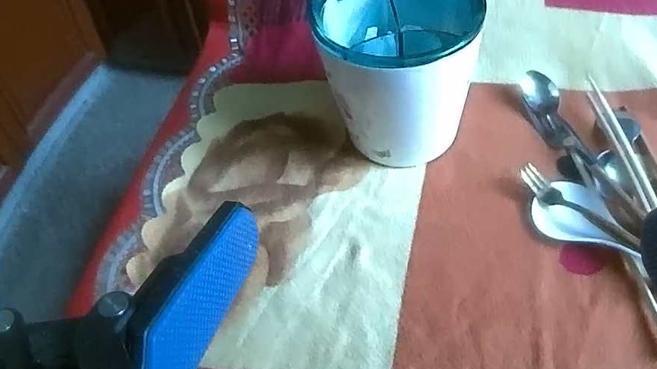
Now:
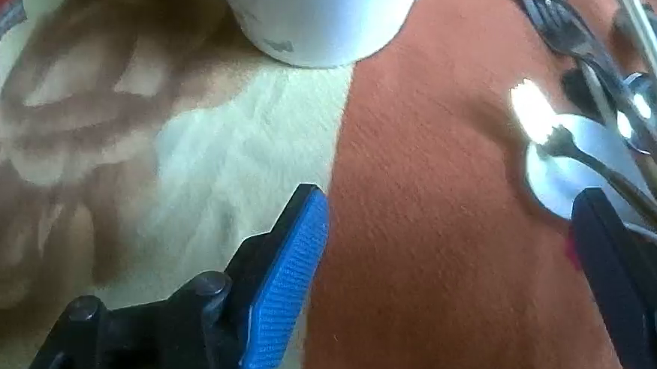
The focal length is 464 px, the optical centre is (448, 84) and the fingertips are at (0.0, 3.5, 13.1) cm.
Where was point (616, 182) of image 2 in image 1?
[592, 218]
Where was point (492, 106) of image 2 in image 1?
[511, 181]
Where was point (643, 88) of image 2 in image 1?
[613, 161]
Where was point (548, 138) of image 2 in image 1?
[544, 195]
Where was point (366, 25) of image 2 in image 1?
[432, 141]
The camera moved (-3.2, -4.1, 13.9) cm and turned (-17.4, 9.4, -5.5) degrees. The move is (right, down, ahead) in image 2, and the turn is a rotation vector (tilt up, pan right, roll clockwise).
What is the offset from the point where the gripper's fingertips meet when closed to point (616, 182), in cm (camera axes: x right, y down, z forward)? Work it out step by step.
In image 1: (592, 218)
Lens distortion: small
Without the rotation = (592, 218) rotated by (17.4, -9.4, 5.5) degrees = (501, 80)
Shift in x = 501 - 616 = -115 px
Pixels from centre = 501 - 448 = 53 px
Depth = (focal length * move right - pixels from centre * move ahead) / shift = (464 * (-3.2) - 53 * 13.9) / (-115) = (-1484.8 - 736.7) / (-115) = -2221.5 / (-115) = 19.3 cm
Right of the camera ~ 7.5 cm
Down from the camera ~ 4.3 cm
From the fingertips = (right, down, depth) - fingertips = (7.5, 4.3, 19.3) - (0.0, 3.5, 13.1) = (7.5, 0.8, 6.2) cm
Between the fingers? no
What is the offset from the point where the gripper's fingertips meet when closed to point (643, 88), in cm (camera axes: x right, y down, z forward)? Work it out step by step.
In image 1: (613, 161)
Lens distortion: small
Without the rotation = (613, 161) rotated by (17.4, -9.4, 5.5) degrees = (529, 30)
Shift in x = 529 - 643 = -114 px
Pixels from centre = 529 - 448 = 81 px
Depth = (focal length * move right - pixels from centre * move ahead) / shift = (464 * (-3.2) - 81 * 13.9) / (-114) = (-1484.8 - 1125.9) / (-114) = -2610.7 / (-114) = 22.9 cm
Right of the camera ~ 10.3 cm
Down from the camera ~ 0.2 cm
From the fingertips = (right, down, depth) - fingertips = (10.3, 0.2, 22.9) - (0.0, 3.5, 13.1) = (10.3, -3.3, 9.8) cm
Between the fingers? no
